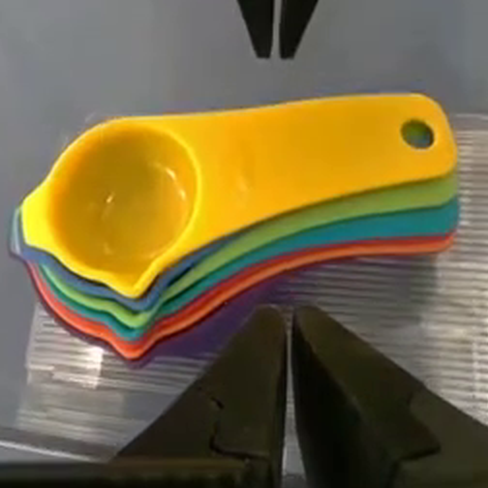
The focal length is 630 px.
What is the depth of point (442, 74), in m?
0.27
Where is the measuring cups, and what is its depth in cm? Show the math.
Location: (225, 227)
Edges: (29, 275), (448, 122)
Apparent span = √((448 - 29)² + (275 - 122)²) = 446 px
Physical span ≈ 14.1 cm
Distance = focal length × physical span / apparent span = 630 × 14.1 / 446 = 19.9 cm
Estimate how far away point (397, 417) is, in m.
0.07
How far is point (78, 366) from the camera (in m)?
0.26
